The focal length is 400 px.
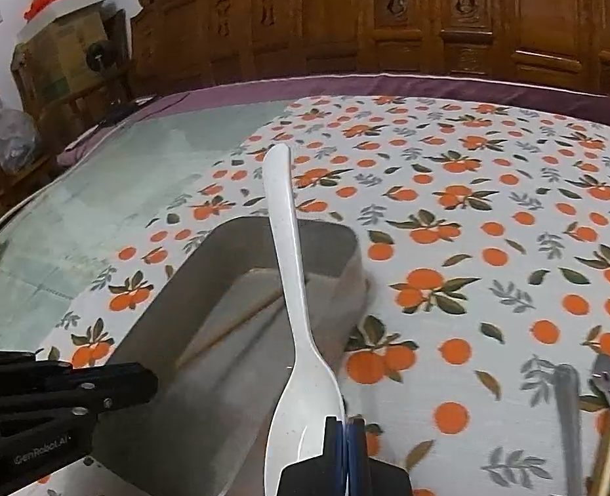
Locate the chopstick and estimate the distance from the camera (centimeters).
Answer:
(250, 314), 30.5 centimeters

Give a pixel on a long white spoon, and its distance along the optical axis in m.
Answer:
[290, 256], 0.149 m

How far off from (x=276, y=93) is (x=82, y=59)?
1.142 meters

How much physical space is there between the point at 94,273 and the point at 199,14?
149.8cm

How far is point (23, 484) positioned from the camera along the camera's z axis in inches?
3.66

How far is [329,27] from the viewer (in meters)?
1.269

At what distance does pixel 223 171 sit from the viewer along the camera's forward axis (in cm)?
53.5

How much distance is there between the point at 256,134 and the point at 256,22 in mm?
1047

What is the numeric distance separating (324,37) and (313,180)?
1.076m

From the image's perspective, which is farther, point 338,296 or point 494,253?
point 494,253

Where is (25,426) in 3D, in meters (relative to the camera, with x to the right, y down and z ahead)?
(-0.103, 0.056, 0.109)

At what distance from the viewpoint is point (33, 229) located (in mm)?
619

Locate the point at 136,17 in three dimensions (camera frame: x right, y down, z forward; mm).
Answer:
(-834, -1176, 1639)

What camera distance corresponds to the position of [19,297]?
45.1cm

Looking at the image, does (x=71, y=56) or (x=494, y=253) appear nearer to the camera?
(x=494, y=253)

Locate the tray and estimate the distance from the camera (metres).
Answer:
(208, 453), 0.219 metres

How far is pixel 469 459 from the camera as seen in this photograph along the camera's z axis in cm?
18.2

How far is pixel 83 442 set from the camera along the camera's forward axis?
0.123m

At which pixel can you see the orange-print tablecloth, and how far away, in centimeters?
[544, 230], 31.7 centimeters

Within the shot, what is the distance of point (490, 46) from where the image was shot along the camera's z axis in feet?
3.378

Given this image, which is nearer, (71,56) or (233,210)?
(233,210)
